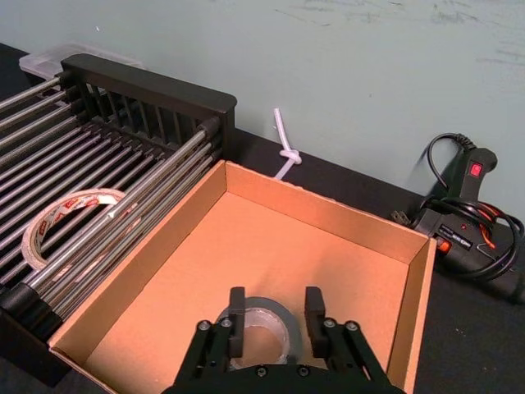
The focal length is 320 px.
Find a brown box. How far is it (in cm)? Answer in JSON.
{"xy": [247, 229], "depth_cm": 30.1}
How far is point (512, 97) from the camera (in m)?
0.259
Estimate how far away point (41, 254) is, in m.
0.260
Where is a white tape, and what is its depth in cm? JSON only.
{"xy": [92, 197], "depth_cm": 29.7}
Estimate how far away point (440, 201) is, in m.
0.271
